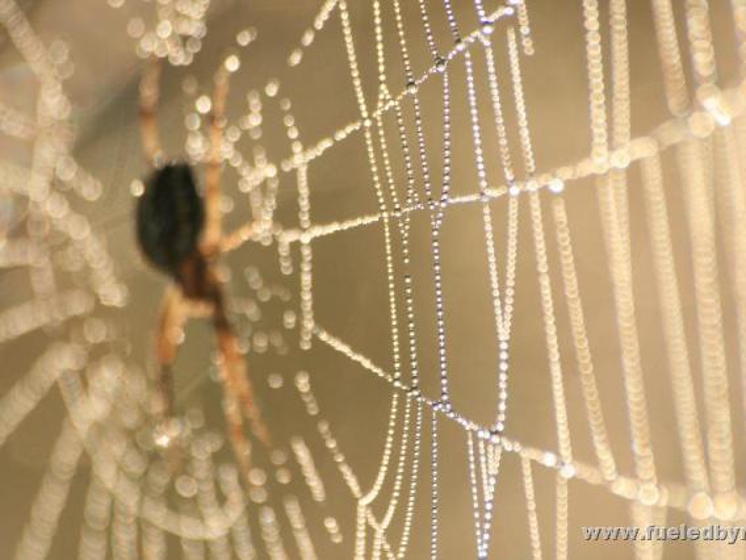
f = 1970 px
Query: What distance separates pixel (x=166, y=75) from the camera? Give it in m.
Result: approximately 0.117 meters
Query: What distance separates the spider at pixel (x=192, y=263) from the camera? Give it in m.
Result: approximately 0.104 meters
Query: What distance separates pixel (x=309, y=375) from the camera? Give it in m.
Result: approximately 0.123 meters
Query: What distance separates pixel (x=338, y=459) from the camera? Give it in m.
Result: approximately 0.120 meters
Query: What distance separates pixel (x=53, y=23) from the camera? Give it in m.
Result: approximately 0.112 meters
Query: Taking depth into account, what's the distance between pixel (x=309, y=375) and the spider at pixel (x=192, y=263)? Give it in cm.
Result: approximately 2.1 centimeters
